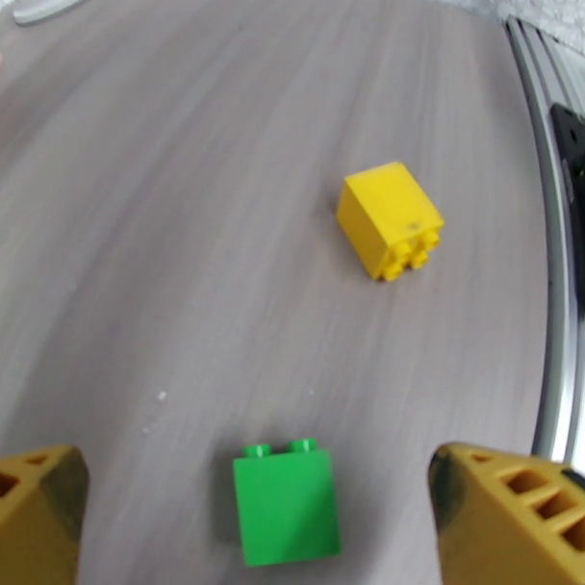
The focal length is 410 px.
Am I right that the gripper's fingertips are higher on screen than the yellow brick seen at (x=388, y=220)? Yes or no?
no
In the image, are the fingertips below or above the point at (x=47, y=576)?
above
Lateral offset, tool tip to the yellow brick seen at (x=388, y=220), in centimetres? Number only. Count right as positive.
+5.5
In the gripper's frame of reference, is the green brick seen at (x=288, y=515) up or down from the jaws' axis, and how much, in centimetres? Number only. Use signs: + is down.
+3.3
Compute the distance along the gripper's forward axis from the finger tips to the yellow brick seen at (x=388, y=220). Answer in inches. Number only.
3.7
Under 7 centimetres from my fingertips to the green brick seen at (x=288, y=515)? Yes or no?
yes
